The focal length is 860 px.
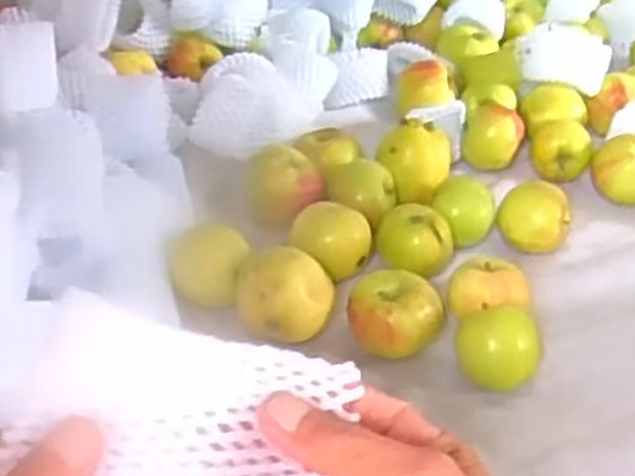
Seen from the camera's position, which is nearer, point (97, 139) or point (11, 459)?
point (11, 459)

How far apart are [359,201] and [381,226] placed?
3.7 cm

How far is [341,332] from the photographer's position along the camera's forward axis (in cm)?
63.4

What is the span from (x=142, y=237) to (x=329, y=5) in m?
0.478

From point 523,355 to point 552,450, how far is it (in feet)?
0.216

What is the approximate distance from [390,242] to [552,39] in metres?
0.338

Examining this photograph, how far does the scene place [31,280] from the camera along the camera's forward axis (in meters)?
0.603

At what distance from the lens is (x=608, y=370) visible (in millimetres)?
643

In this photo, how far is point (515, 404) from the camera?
595 millimetres

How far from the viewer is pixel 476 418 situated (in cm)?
58.4

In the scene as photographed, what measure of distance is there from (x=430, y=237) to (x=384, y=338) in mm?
108

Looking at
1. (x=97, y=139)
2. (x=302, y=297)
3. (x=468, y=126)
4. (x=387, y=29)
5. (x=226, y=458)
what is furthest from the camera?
(x=387, y=29)

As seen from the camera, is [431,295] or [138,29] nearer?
[431,295]

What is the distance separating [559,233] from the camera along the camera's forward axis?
70.9 centimetres

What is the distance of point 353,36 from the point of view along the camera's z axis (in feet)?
3.319

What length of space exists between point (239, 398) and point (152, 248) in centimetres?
32.2

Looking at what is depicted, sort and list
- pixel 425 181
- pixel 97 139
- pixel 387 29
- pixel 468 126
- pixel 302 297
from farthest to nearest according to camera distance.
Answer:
pixel 387 29
pixel 468 126
pixel 425 181
pixel 97 139
pixel 302 297

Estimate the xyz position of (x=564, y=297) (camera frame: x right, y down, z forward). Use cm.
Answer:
(20.3, 4.9, 70.5)

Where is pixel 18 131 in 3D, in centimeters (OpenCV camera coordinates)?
(-21.9, -7.8, 63.5)

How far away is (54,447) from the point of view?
11.31 inches

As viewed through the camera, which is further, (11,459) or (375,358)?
(375,358)

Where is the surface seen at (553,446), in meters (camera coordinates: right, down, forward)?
(0.152, 0.134, 0.551)

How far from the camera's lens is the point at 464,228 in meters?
0.712
